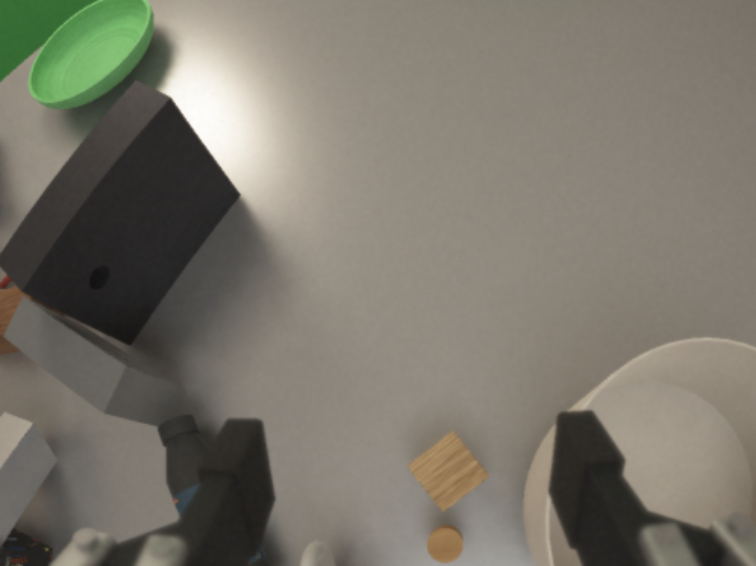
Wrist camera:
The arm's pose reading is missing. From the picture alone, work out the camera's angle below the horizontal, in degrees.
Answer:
~67 deg
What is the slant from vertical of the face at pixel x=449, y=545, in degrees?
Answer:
~90 deg
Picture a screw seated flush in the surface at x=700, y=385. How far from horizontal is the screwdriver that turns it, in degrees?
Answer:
~1 deg
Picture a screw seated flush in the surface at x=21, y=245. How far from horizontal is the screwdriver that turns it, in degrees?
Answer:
~90 deg
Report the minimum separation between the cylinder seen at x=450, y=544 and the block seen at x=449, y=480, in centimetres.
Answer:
~1 centimeter
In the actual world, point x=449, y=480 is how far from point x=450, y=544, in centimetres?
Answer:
~4 centimeters
